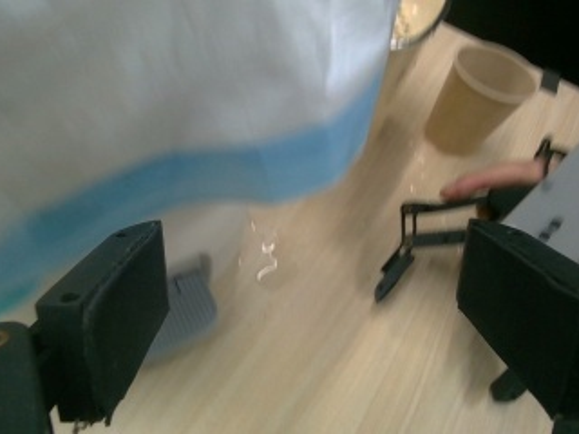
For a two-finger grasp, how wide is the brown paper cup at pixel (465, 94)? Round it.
6 centimeters
